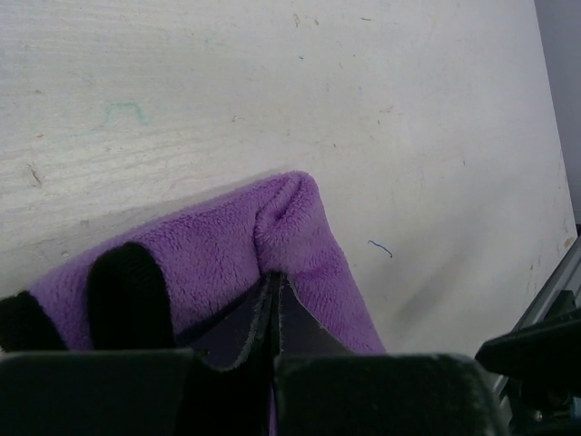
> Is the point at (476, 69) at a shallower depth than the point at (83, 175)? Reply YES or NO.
NO
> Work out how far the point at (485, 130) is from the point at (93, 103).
32.2 cm
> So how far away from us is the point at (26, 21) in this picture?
10.9 cm
